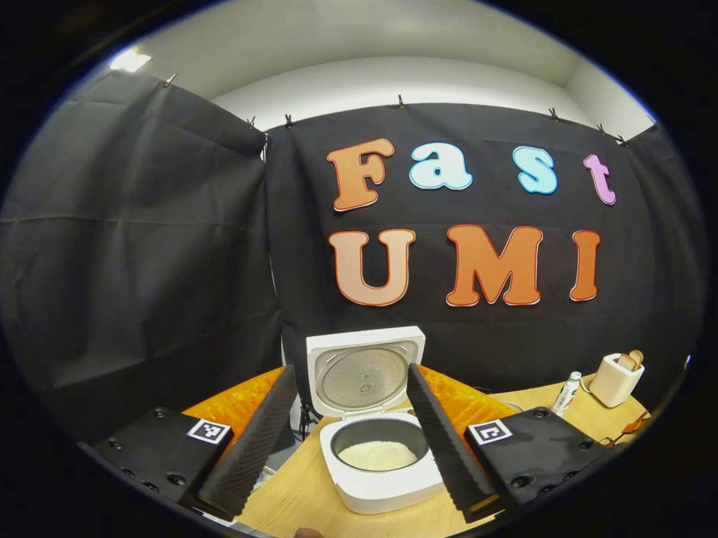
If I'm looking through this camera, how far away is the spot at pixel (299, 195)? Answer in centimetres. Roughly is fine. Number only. 95
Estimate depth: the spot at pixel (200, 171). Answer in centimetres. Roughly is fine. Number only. 60
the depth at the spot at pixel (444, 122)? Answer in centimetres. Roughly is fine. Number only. 72
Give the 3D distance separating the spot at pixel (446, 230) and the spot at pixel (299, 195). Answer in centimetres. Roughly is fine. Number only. 62
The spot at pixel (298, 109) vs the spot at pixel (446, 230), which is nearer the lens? spot at pixel (446, 230)
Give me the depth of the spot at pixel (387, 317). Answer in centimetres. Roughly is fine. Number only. 82
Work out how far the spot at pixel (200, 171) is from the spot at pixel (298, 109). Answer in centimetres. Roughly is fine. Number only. 70
